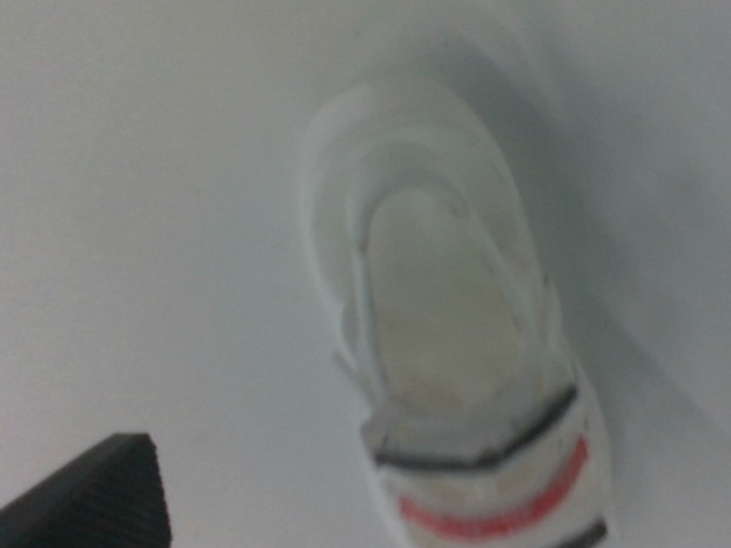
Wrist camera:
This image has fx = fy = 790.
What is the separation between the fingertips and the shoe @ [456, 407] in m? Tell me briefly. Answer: 0.07 meters.
